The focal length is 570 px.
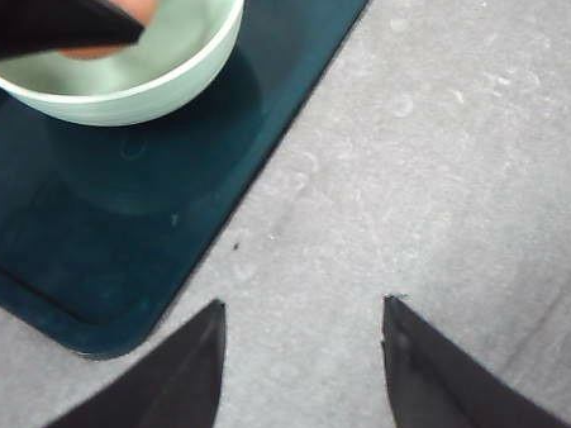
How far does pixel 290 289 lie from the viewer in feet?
0.872

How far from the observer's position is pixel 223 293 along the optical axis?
0.266 m

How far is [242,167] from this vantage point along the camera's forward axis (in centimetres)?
28.4

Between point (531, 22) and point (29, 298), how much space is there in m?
0.303

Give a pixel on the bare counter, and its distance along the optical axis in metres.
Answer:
(519, 131), 0.296 metres

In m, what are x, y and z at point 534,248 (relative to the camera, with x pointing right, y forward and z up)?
(0.118, 0.270, -0.016)

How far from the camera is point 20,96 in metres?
0.242

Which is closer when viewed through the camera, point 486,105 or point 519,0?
point 486,105

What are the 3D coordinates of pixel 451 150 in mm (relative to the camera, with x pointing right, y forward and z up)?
(86, 293, 33)

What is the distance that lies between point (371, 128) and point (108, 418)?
0.790 ft

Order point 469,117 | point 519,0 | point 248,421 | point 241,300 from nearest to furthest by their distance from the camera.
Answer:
point 248,421 → point 241,300 → point 469,117 → point 519,0

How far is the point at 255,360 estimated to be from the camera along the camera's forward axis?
0.834ft

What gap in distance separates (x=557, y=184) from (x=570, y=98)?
55 mm

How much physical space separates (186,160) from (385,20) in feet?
0.472

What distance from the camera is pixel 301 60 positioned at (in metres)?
0.312

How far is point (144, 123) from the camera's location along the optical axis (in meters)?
0.300

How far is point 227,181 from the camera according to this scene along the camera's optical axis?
0.924 ft

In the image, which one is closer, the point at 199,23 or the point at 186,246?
the point at 186,246
